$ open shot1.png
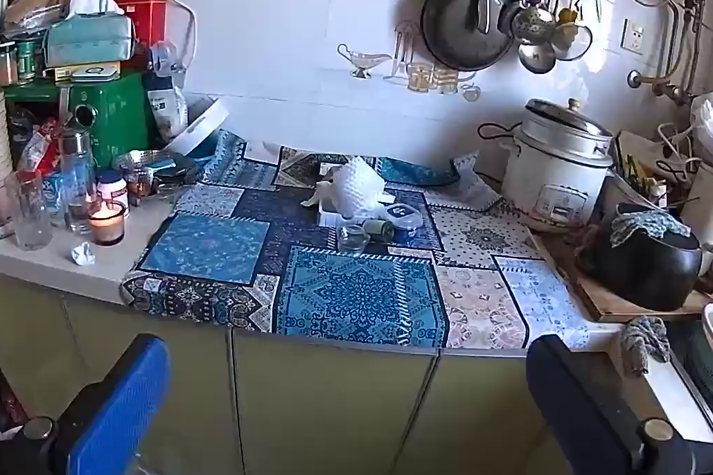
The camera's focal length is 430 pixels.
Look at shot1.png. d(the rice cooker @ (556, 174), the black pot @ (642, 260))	261 millimetres
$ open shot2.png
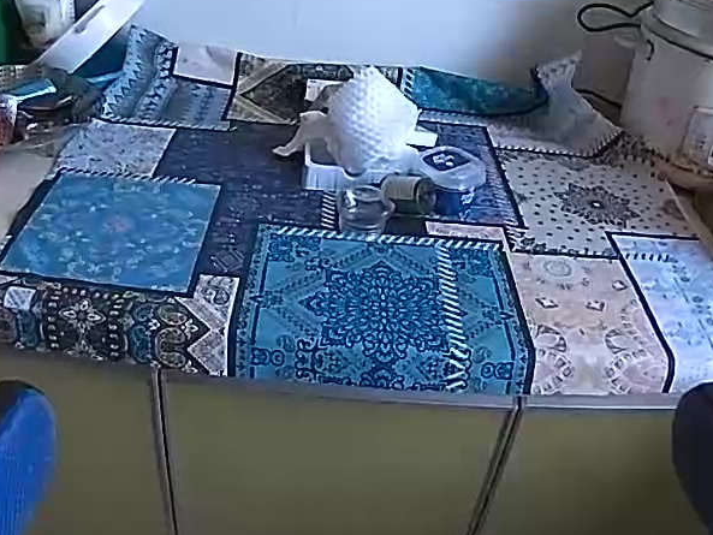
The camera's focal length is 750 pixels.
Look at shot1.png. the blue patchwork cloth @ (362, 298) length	243 millimetres
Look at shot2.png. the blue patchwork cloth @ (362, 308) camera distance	621 millimetres
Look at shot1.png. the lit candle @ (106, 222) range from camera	621 millimetres
